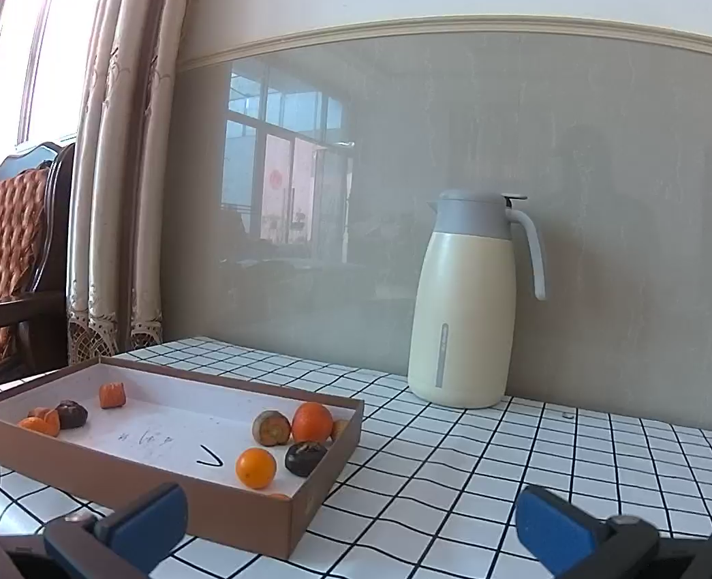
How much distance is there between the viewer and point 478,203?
2.046 ft

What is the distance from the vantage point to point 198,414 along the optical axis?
1.745ft

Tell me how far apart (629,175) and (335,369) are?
529 millimetres

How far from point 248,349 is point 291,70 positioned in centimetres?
51.0

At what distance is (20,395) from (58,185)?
2.246 ft

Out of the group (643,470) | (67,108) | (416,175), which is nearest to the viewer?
(643,470)

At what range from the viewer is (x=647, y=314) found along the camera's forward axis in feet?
2.089

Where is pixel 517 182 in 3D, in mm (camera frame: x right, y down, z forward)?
(233, -162, 710)

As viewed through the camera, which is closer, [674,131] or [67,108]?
[674,131]

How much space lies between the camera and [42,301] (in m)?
0.908

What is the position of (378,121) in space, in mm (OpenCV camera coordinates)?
(36, -274, 797)

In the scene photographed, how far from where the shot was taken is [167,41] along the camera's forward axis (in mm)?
878

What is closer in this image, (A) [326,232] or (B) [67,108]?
(A) [326,232]

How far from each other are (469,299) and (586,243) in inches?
8.24

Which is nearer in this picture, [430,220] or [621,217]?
[621,217]

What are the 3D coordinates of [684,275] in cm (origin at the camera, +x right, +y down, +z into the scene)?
(46.1, -3.8, 61.2)

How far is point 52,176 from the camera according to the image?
96.1 centimetres

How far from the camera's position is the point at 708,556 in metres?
0.062

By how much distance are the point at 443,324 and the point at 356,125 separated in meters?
0.379

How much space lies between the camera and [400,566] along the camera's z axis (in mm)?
298

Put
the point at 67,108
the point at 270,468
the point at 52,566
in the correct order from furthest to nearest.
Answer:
1. the point at 67,108
2. the point at 270,468
3. the point at 52,566

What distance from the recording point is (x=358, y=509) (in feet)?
1.222

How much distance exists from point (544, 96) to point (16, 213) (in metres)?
1.126
